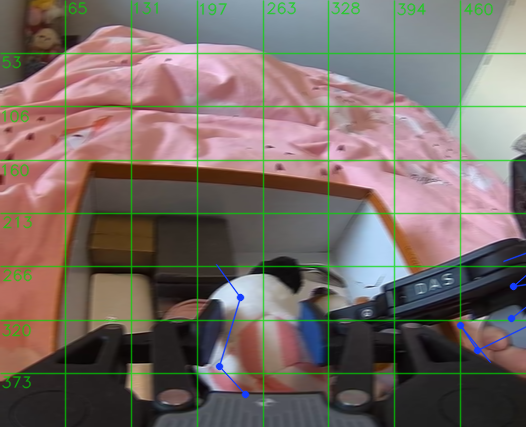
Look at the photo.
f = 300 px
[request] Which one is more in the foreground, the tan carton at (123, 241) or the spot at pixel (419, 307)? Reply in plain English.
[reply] The spot at pixel (419, 307), by the look of it.
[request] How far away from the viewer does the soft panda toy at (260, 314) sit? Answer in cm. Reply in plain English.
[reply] I'd say 14.0 cm.
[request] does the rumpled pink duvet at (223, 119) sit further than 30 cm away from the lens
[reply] yes
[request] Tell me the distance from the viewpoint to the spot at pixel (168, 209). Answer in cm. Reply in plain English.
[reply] 28.3 cm, roughly.
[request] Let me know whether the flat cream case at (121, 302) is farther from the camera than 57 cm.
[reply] no
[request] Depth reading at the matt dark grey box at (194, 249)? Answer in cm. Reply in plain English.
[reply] Its depth is about 26.8 cm.
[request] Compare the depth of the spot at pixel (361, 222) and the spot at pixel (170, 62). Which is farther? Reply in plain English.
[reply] Probably the spot at pixel (170, 62).
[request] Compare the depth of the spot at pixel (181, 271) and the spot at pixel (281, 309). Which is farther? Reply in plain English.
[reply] My answer is the spot at pixel (181, 271).
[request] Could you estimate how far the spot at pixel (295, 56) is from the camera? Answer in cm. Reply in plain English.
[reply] Somewhere near 184.0 cm.
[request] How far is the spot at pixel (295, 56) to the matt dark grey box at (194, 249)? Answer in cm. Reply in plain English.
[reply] It comes to 192.8 cm.
